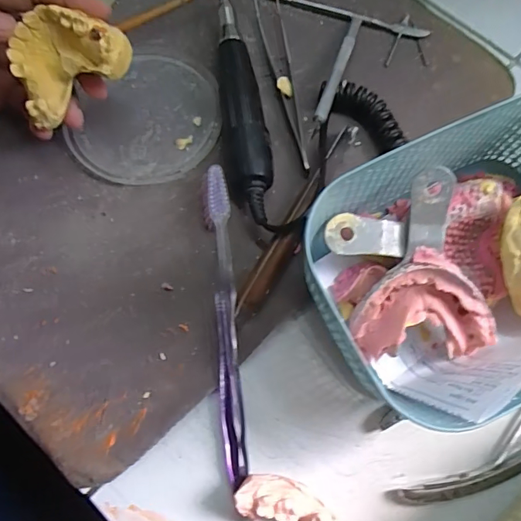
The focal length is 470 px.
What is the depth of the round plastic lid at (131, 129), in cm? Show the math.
Opposite edges: (63, 129), (220, 128)
Physical size parallel to the image plane ≈ 10.5 cm
Size in the image = √((220 − 63)² + (129 − 128)²) = 157 px
Distance from the camera = focal length × physical size ÷ size in the image = 470 × 10.5 ÷ 157 = 31.4 cm
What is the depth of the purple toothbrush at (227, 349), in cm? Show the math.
Opposite edges: (214, 165), (237, 490)
Physical size parallel to the image plane ≈ 18.9 cm
Size in the image = √((237 − 214)² + (490 − 165)²) = 326 px
Distance from the camera = focal length × physical size ÷ size in the image = 470 × 18.9 ÷ 326 = 27.2 cm
